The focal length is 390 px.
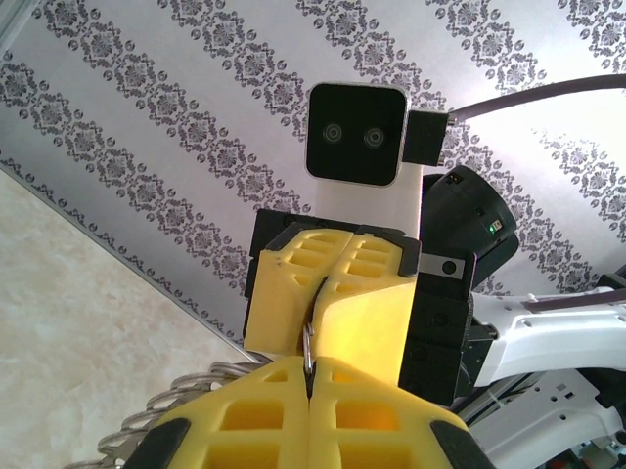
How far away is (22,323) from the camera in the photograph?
372 millimetres

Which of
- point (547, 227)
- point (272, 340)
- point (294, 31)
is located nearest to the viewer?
point (272, 340)

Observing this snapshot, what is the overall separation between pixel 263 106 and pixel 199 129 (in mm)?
107

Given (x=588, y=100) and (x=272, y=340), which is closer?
(x=272, y=340)

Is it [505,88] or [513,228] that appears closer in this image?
[513,228]

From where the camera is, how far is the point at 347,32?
0.56 metres

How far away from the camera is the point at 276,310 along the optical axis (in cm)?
10.8

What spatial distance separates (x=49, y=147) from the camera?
0.60 meters

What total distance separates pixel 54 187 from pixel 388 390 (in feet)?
2.29

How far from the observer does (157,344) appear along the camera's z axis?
0.49 metres

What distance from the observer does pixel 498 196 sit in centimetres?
23.0

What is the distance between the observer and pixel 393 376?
0.11m

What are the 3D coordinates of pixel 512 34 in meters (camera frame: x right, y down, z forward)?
(0.308, -0.304, 0.570)

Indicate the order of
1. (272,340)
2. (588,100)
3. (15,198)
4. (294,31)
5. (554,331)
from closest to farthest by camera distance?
(272,340) < (554,331) < (15,198) < (294,31) < (588,100)

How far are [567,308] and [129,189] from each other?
60.5 cm

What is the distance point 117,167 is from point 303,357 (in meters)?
0.62

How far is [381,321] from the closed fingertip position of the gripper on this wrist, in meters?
0.03

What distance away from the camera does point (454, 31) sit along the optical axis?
566 mm

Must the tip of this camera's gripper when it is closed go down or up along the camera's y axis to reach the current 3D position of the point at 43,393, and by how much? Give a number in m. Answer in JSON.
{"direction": "down", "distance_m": 0.104}

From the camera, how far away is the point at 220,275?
26.43 inches

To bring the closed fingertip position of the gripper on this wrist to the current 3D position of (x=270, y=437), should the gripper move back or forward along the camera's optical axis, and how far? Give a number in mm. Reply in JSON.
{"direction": "back", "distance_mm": 34}

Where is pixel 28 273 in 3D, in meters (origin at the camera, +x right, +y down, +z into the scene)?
(-0.308, 0.039, 0.422)

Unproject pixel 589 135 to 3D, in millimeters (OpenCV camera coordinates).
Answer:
(461, -167, 620)

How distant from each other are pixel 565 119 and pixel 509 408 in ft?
1.55

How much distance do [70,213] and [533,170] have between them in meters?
0.77

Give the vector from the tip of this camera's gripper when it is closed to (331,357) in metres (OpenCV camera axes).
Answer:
(0.005, -0.004, 0.005)

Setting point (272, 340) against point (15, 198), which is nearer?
point (272, 340)
